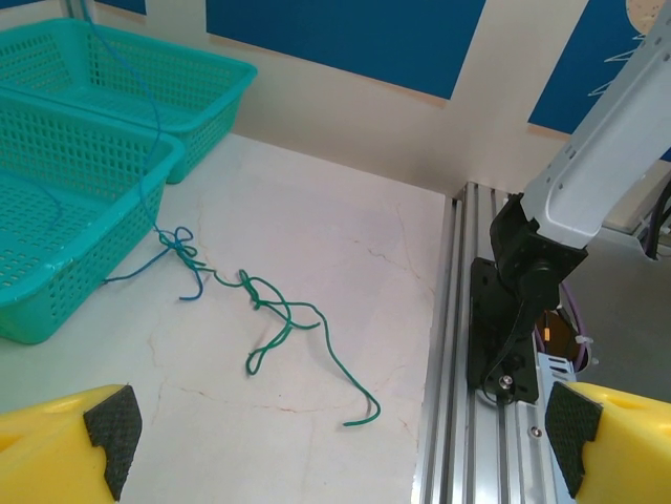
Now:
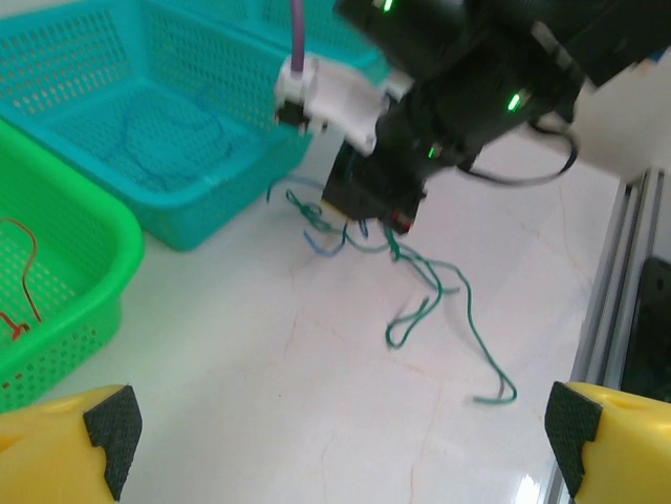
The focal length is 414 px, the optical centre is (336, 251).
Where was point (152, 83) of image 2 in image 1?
out of view
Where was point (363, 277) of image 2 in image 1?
[226, 331]
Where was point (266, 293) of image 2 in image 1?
[126, 370]
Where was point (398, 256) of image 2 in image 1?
[259, 303]
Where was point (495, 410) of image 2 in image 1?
[365, 430]
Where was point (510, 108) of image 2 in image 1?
moved
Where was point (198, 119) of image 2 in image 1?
[29, 197]
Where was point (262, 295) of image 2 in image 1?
[121, 373]
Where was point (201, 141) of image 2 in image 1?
[35, 221]
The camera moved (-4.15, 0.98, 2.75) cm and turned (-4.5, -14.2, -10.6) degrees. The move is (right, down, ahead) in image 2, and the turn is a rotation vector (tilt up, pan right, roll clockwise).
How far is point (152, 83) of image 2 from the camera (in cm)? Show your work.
In image 1: out of view, so can't triangulate
Depth ≈ 57.0 cm
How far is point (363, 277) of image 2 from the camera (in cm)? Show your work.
In image 1: (226, 331)
Lens distortion: small
Without the rotation = (226, 331) rotated by (4.5, 14.2, 10.6) degrees = (322, 284)
Disparity in x = 322 − 363 = -41 px
Pixels from centre = 322 − 336 = -14 px
Depth = (focal length × move right − pixels from centre × move ahead) ÷ disparity = (414 × (-4.15) − (-14) × 2.75) ÷ (-41) = (-1718.1 − (-38.5)) ÷ (-41) = -1679.6 ÷ (-41) = 41.0 cm
